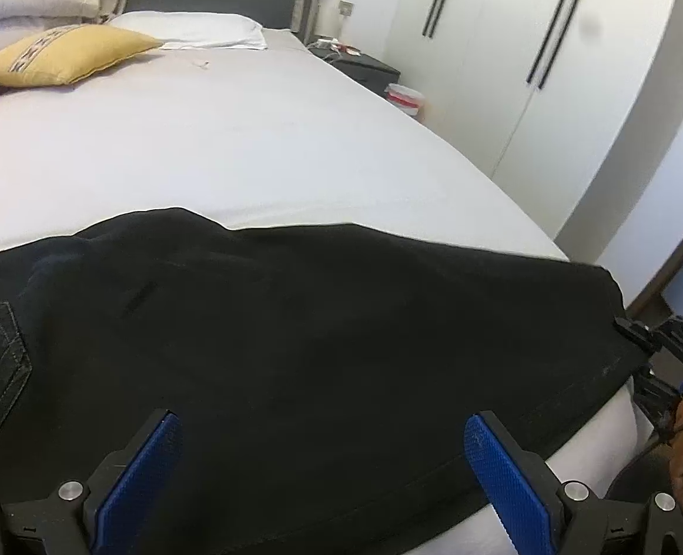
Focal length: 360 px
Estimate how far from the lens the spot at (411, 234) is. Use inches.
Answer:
16 inches
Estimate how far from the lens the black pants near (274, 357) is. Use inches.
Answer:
9 inches
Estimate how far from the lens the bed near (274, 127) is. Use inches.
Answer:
22 inches
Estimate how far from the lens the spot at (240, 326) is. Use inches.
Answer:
9 inches
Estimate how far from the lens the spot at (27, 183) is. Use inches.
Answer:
12 inches
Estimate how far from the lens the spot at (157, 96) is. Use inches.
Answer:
23 inches
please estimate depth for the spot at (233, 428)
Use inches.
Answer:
7 inches
